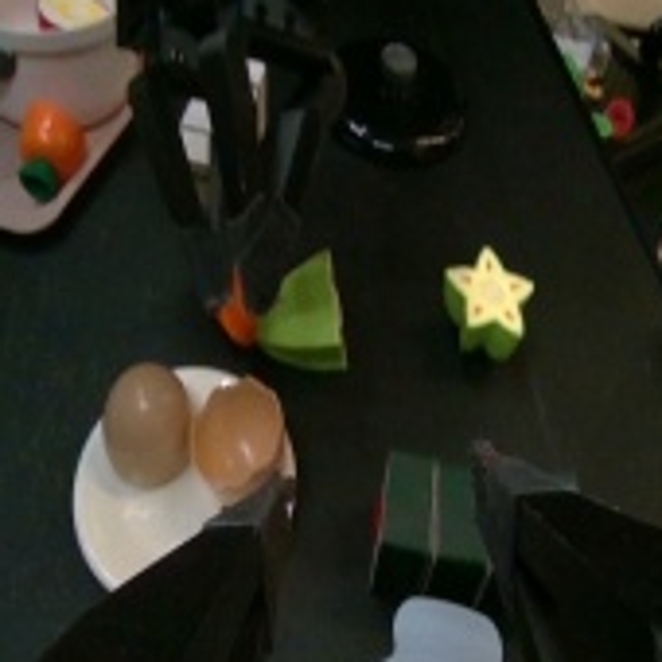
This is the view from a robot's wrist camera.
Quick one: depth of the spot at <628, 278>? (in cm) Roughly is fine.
The z-distance from the camera to the spot at <628, 278> is 36 cm.
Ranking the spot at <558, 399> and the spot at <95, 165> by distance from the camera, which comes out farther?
Between the spot at <558, 399> and the spot at <95, 165>, the greater distance from the camera belongs to the spot at <95, 165>.
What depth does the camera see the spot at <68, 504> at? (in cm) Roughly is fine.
The estimated depth of the spot at <68, 504> from the camera is 27 cm.
